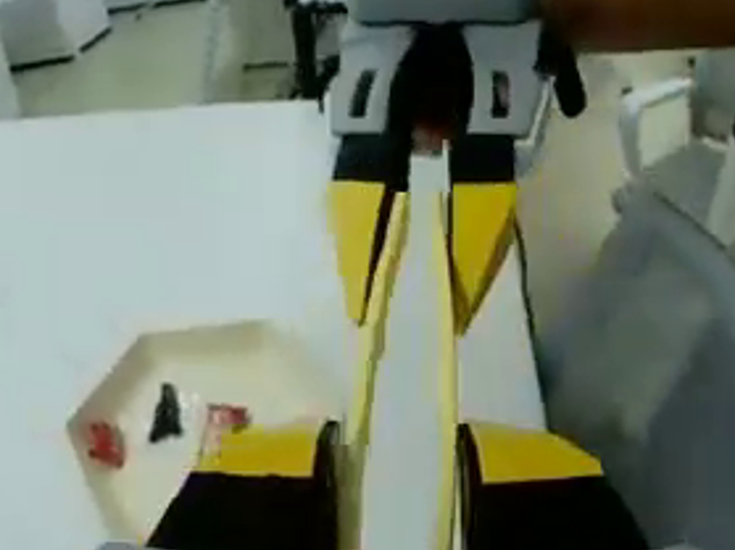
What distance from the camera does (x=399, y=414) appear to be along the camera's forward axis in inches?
16.77

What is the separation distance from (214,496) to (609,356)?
36.9 cm

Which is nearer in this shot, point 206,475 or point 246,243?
point 206,475

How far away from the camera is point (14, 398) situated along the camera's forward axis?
1.461ft

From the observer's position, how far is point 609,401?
0.382 meters

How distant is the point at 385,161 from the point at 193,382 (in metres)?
0.334

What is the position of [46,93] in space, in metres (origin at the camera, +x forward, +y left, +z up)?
(3.164, 2.195, 1.134)

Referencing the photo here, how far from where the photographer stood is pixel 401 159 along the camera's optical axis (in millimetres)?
197

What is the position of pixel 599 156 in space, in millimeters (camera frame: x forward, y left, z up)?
(2093, -946, 461)

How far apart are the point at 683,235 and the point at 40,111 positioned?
356.2cm

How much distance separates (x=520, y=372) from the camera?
0.443 metres

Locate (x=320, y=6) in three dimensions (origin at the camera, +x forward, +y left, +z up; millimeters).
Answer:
(816, 79, 426)

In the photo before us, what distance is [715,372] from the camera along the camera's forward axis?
0.293 m

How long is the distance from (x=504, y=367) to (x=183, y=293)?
319mm

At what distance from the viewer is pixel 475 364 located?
45.6 centimetres

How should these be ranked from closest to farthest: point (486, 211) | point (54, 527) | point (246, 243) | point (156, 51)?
point (486, 211), point (54, 527), point (246, 243), point (156, 51)

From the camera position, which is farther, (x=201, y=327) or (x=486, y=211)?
(x=201, y=327)

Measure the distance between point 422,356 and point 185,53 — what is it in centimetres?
352.5

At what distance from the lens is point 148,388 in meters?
0.450

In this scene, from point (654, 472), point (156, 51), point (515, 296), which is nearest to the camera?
point (654, 472)

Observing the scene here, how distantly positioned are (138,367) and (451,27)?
0.382 meters

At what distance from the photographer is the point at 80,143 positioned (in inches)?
32.80

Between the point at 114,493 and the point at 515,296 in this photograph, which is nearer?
the point at 114,493
